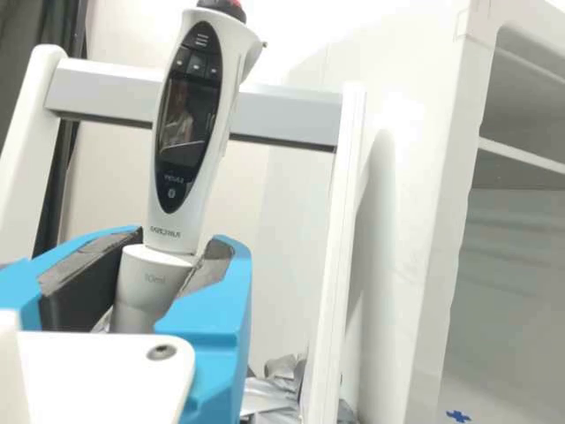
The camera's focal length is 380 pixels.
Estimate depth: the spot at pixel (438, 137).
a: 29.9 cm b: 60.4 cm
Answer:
a
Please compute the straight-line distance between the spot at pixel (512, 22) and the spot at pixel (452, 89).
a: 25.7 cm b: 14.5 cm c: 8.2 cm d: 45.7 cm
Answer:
c
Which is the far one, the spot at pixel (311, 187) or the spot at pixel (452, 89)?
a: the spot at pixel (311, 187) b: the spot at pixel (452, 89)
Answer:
a
